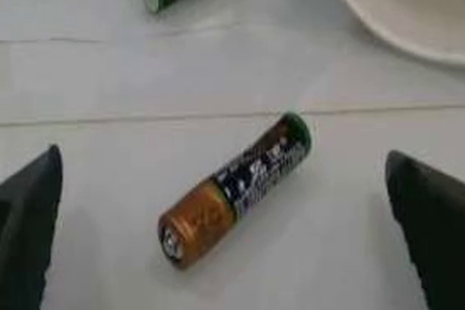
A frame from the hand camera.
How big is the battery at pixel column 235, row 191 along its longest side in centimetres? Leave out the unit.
5
